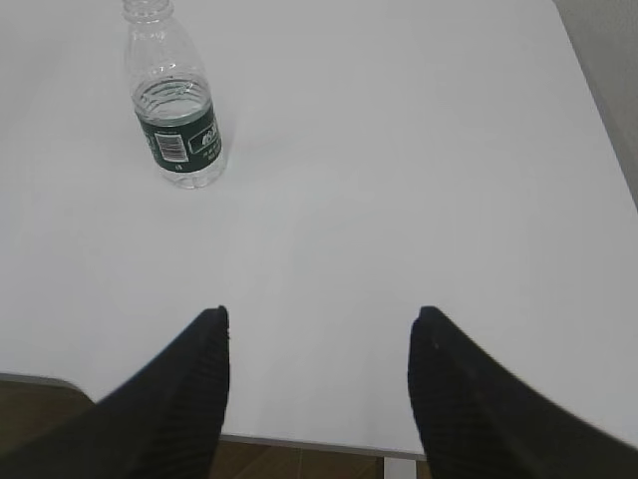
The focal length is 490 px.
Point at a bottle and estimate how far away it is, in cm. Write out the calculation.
Location: (169, 87)
Endpoints: (132, 101), (207, 82)
Apparent size = √((207 − 132)² + (101 − 82)²) = 77 px
Real size ≈ 5.4 cm
Distance from the camera = focal length × real size / apparent size = 490 × 5.4 / 77 = 34.4 cm
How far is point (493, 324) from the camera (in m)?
0.358
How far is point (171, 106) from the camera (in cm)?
34.9
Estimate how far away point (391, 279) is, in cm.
38.0
